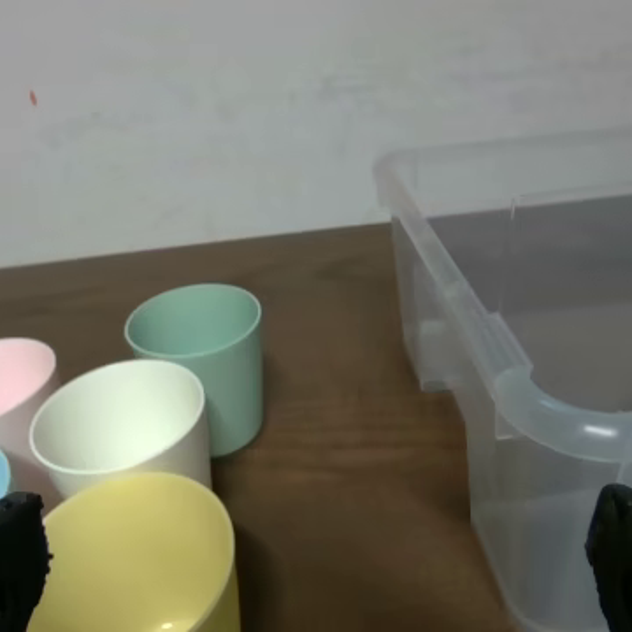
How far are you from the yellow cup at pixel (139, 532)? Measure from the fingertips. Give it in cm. 15.5
